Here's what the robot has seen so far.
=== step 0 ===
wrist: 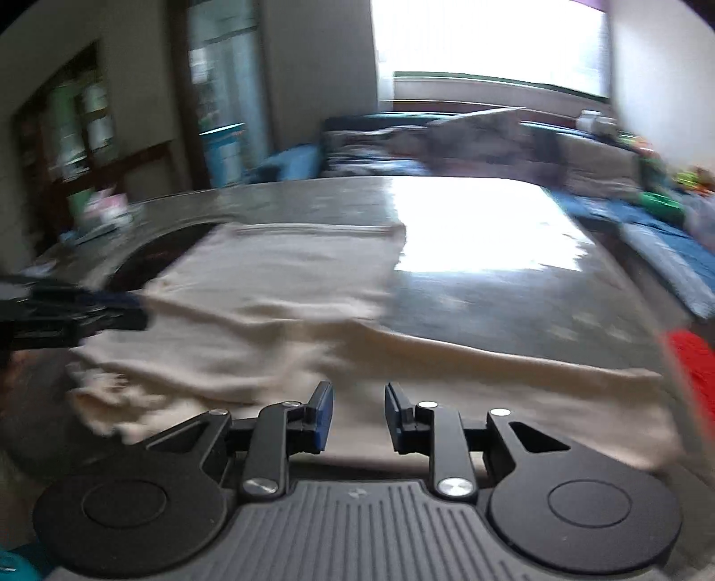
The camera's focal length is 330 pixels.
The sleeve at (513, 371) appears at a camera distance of 8.1 in.
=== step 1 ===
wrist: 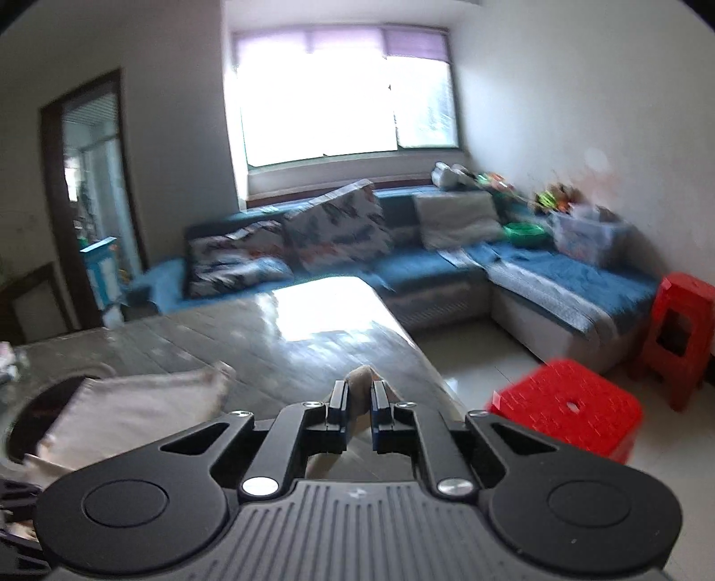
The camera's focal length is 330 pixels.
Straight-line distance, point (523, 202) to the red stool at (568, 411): 78.2 in.
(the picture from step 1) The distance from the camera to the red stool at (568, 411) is 20.1 in.
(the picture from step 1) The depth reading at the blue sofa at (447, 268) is 66.4 in.
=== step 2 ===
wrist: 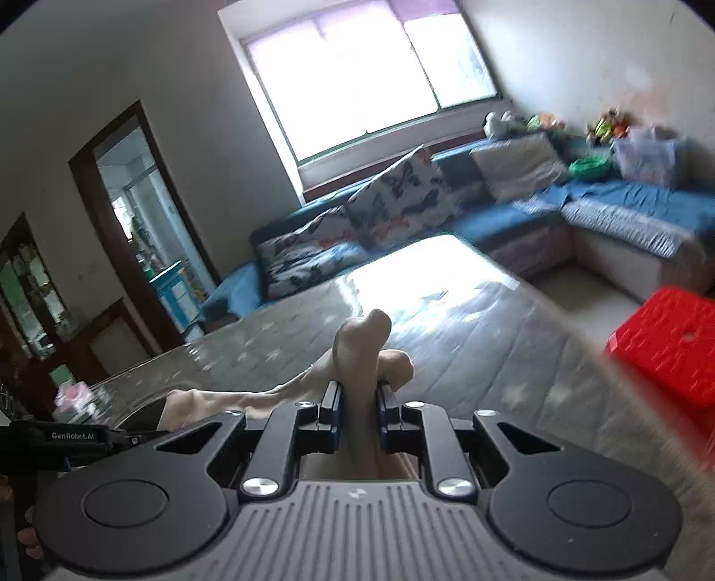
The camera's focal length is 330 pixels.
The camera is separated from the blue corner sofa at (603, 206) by 44.5 in.
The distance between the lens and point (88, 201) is 73.3 in.
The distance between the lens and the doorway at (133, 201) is 132.0 in.
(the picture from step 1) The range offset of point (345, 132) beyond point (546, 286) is 52.7 in.
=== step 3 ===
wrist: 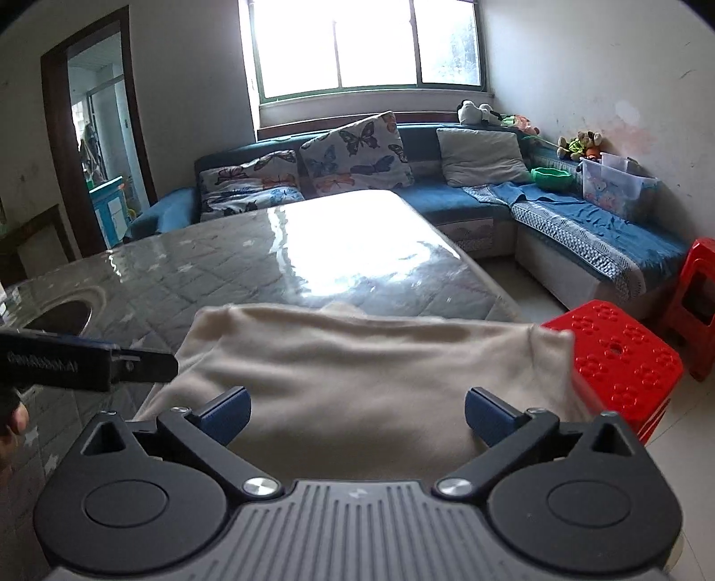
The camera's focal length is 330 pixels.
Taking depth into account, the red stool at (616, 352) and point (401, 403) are 20.4 in apart.
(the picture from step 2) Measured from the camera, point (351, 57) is 88.0 in away.
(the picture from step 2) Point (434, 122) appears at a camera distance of 95.8 in.
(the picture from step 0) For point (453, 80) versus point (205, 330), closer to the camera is point (205, 330).
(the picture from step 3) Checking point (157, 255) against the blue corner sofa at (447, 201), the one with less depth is point (157, 255).
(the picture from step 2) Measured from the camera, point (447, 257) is 20.9 in away.
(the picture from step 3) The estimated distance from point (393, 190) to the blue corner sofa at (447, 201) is 14.8 in.
